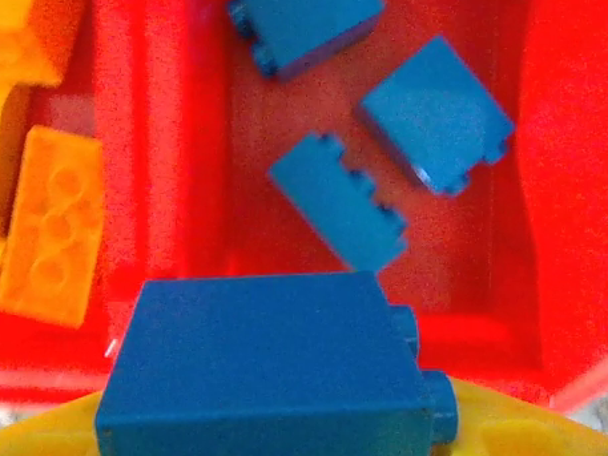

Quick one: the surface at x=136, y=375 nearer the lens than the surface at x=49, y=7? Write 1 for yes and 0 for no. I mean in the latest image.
1

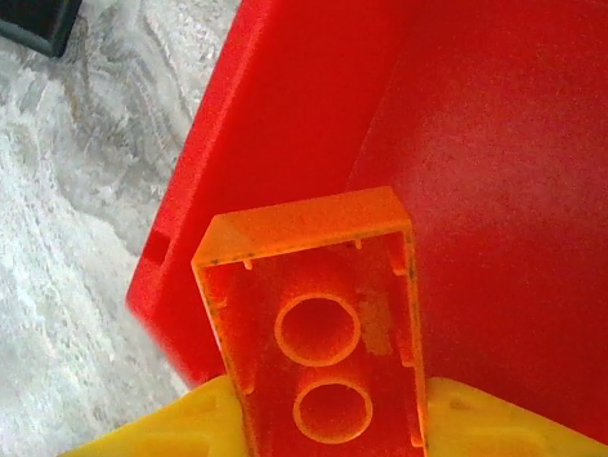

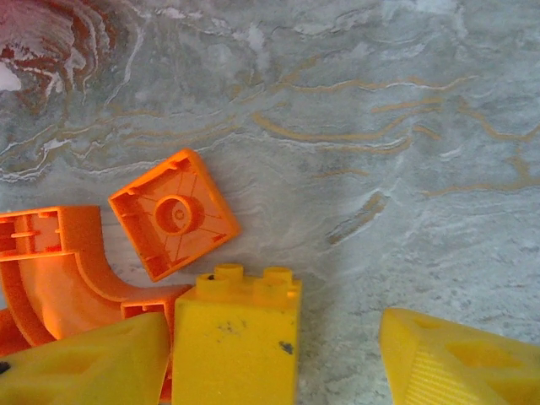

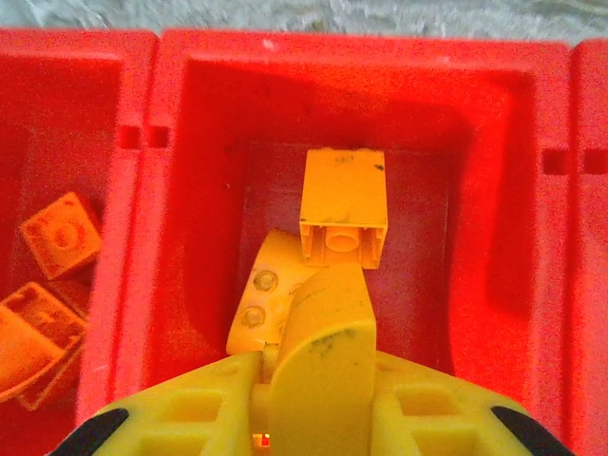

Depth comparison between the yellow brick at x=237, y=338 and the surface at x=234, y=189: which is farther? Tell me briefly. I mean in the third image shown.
The surface at x=234, y=189 sits farther back.

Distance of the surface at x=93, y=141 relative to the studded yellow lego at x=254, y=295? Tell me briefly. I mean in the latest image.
Estimated: 11.9 cm.

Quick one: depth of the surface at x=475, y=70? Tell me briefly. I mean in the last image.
Somewhere near 10.3 cm.

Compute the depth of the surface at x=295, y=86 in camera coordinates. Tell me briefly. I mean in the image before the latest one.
The depth is 11.2 cm.

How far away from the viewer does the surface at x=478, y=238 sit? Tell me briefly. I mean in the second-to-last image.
About 10.4 cm from the camera.

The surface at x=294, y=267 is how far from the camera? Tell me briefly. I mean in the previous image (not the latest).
I'd estimate 11.2 cm.

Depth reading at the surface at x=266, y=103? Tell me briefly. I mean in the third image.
It's about 11.3 cm away.

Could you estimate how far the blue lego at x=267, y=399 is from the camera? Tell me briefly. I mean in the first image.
6.0 cm, roughly.

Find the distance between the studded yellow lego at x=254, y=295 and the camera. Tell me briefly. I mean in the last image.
It's about 15.9 cm away.

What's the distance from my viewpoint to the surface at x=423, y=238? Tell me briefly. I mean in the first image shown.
The camera is 19.8 cm from the surface at x=423, y=238.

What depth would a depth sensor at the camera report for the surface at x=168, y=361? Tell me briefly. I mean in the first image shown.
Roughly 6.6 cm from the viewpoint.

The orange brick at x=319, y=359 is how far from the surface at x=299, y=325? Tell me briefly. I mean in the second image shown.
About 0.8 cm.

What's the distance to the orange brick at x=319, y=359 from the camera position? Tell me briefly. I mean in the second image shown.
Somewhere near 8.3 cm.

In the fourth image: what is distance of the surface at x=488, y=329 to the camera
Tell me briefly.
Around 12.0 cm.

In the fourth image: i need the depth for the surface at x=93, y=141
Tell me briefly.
19.0 cm, roughly.

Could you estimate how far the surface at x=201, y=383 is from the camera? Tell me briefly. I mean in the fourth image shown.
Around 7.3 cm.

